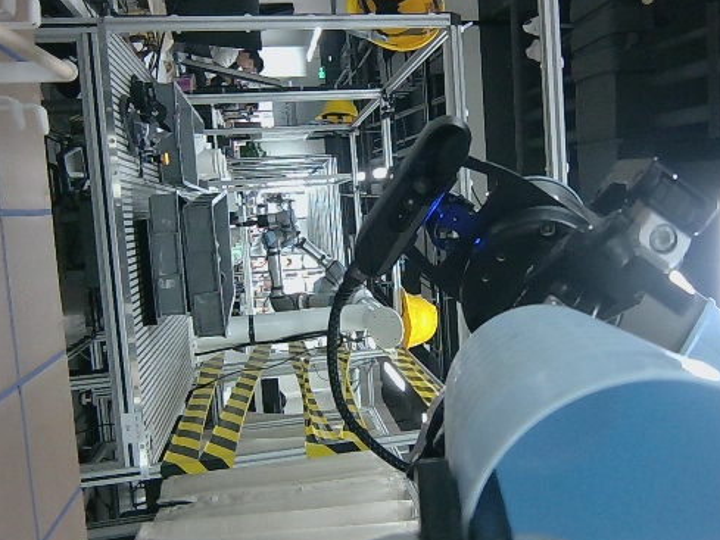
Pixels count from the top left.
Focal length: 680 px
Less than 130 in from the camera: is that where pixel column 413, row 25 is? yes
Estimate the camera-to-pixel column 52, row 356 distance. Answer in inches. 45.1
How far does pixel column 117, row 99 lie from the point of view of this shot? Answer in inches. 71.1
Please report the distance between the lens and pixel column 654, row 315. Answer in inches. 11.6
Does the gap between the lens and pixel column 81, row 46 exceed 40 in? yes
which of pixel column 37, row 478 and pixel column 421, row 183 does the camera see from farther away pixel column 37, row 478
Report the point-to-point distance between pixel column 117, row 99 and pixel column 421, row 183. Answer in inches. 65.8
